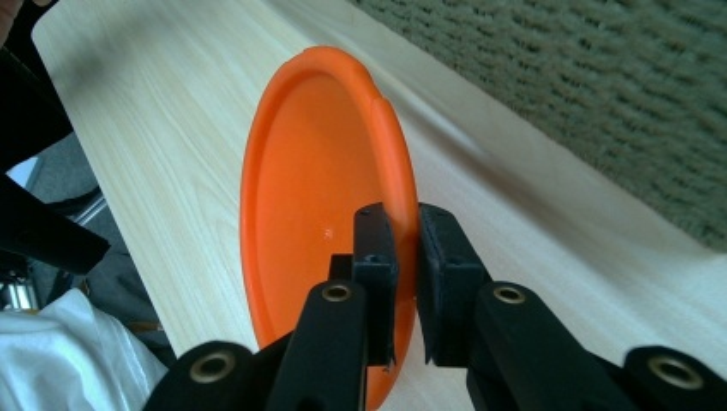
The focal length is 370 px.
| distance camera to pixel (462,249) | 8.1cm |
| camera depth of pixel (528,110) | 20.0cm |
| pixel (84,351) camera depth | 29.7cm |
| pixel (630,211) vs pixel (179,52) closest | pixel (630,211) |
| pixel (98,19) camera distance | 39.7cm |
